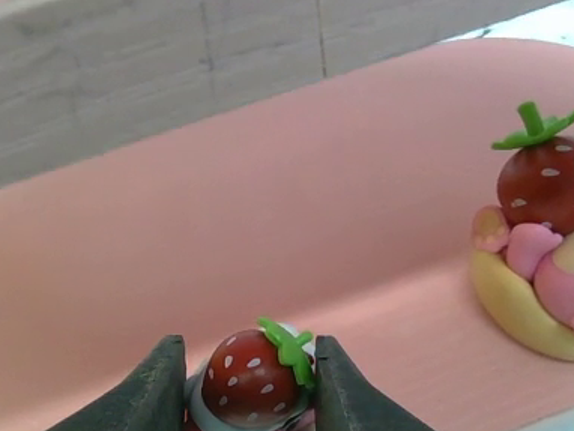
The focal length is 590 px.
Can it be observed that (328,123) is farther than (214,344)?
Yes

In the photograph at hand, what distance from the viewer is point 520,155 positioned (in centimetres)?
17.9

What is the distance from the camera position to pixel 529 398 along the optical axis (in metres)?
0.180

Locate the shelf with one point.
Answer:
(392, 198)

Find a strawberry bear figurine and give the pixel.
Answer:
[565,268]

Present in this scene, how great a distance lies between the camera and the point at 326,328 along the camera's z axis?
205mm

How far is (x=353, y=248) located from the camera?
0.738ft

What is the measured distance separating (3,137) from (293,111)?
236mm

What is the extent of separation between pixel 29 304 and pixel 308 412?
137 millimetres

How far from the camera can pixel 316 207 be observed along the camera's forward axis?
0.241 metres

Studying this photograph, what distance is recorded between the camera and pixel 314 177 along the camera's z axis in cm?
25.1

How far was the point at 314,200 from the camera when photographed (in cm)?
24.3

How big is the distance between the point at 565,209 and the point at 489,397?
0.204ft

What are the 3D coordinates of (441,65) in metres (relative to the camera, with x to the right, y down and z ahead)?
(0.072, -0.070, 0.287)

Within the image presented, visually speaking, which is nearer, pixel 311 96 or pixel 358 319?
pixel 358 319

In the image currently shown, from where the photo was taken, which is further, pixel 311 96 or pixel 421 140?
pixel 311 96

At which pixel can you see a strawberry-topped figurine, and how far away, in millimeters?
(248,430), 133 millimeters

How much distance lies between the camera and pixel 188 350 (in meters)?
0.207

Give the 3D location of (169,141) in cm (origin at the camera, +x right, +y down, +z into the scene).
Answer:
(-5.5, -3.3, 27.7)

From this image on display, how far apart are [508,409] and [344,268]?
75 mm
